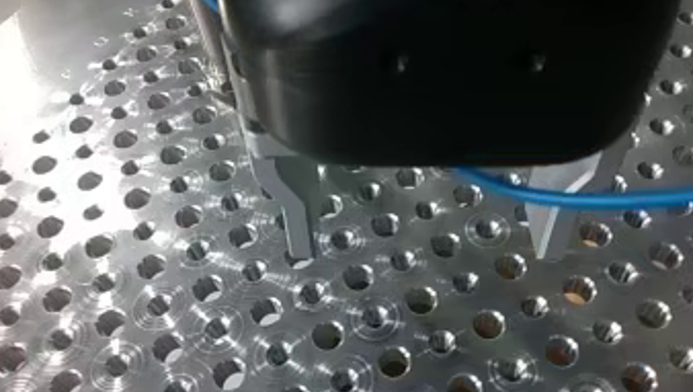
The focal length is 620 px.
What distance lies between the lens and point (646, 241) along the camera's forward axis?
18.0 cm

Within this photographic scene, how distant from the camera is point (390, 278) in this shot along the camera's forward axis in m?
0.182

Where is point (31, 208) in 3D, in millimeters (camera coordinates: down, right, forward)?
(4, -104, 214)

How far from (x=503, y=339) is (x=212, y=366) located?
0.263 ft

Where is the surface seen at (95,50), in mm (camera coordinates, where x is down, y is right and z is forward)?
(-58, -101, 259)

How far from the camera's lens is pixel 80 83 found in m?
0.248

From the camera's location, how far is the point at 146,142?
22.6 centimetres

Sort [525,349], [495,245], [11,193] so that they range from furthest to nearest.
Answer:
[11,193], [495,245], [525,349]

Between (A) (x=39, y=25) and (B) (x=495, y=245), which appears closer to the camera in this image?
(B) (x=495, y=245)

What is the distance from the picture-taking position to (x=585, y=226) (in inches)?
7.31

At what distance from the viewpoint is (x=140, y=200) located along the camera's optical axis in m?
0.211

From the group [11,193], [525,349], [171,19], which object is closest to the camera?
[525,349]

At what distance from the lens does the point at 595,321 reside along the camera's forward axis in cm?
16.7

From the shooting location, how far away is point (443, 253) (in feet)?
0.615

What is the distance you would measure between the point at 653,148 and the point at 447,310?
90mm

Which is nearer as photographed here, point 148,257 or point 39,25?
point 148,257

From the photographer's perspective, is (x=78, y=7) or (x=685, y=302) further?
(x=78, y=7)

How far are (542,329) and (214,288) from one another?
3.77 inches

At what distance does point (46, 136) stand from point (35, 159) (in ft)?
0.034

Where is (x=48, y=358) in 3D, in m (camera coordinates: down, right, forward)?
(0.046, -0.084, 0.180)

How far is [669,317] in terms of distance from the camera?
165mm

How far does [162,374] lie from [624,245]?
0.449ft
